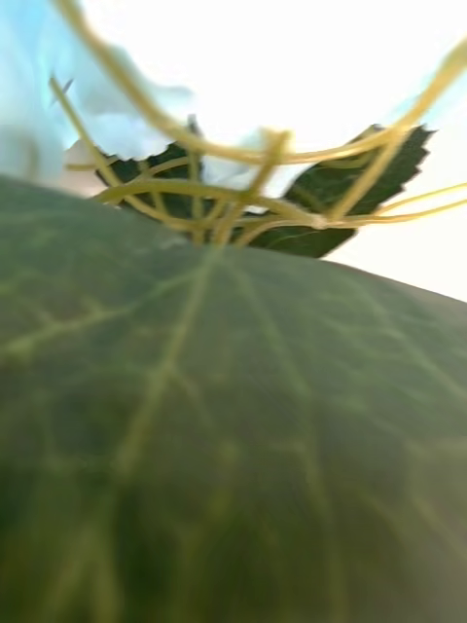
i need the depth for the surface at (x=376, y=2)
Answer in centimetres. Close to 9.5 cm.
